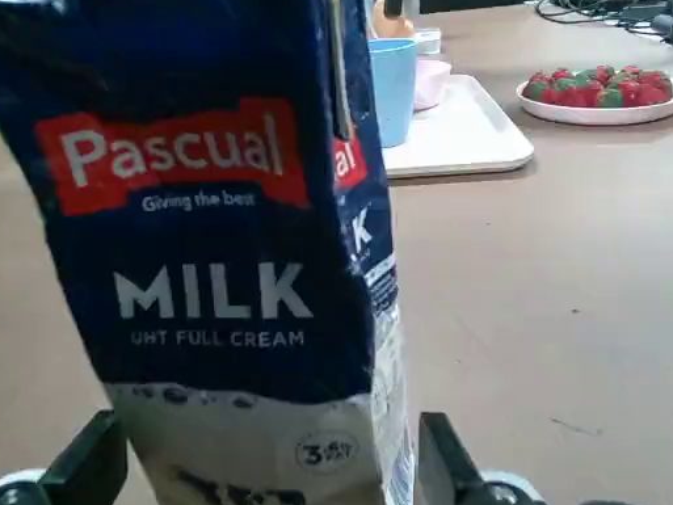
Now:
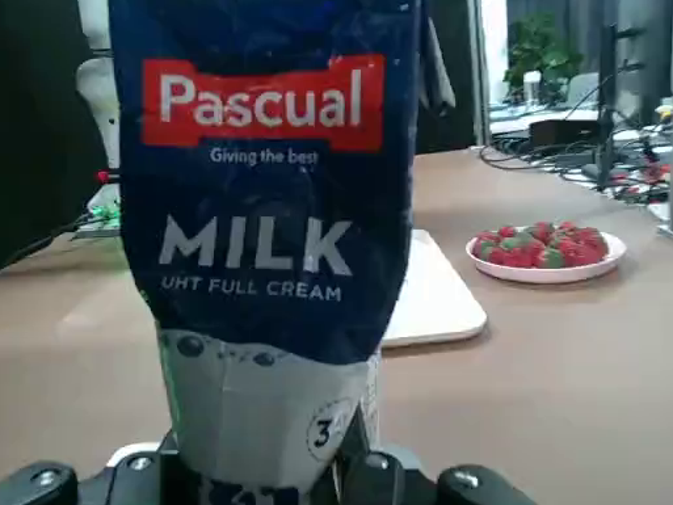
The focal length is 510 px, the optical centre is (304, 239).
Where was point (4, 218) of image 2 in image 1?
hidden
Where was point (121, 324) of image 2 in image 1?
hidden
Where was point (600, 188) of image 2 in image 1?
[670, 40]
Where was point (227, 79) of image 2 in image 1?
moved
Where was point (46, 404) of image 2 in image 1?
hidden
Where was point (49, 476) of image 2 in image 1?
on the gripper
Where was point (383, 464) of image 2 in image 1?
on the gripper
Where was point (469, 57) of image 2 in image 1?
out of view
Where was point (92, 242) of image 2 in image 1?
hidden
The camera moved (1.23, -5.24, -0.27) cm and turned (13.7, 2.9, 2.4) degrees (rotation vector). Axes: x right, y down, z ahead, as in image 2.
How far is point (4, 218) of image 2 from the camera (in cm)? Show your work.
In image 1: hidden, so can't triangulate
Depth ≈ 105.9 cm
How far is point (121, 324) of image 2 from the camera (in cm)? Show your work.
In image 1: hidden, so can't triangulate
Depth ≈ 64.7 cm
